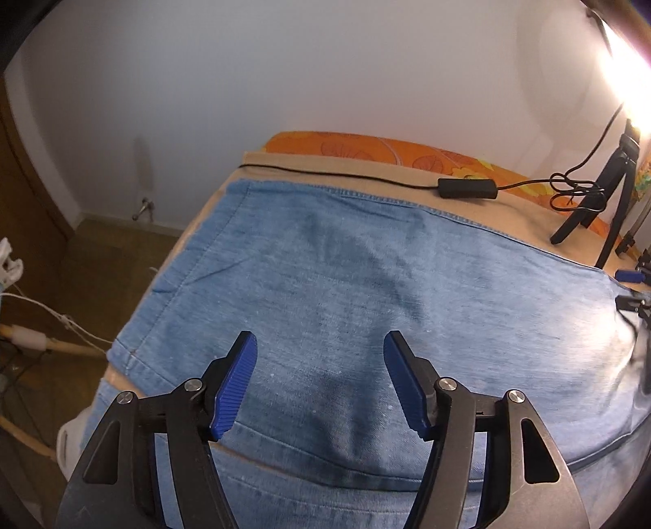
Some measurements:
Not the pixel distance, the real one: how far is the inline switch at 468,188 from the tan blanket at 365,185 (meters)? Measured in 3D, the distance from the inline switch at 468,188 to the tan blanket at 365,185 is 0.103 meters.
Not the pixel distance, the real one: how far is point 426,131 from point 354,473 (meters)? Measured in 3D, the distance from point 426,131 to point 354,473 is 0.373 meters.
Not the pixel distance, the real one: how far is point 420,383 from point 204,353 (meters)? Measured in 3D, the distance from point 420,383 to point 204,353 is 0.124 meters.
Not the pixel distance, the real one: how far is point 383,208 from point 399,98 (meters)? Measured in 3D, the distance from point 383,208 to point 399,98 is 0.191 meters.
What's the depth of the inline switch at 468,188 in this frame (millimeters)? The camera sees the inline switch at 468,188 at a depth of 202 millimeters.
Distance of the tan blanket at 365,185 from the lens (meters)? Measured from the camera, the tan blanket at 365,185 is 0.220 meters away.
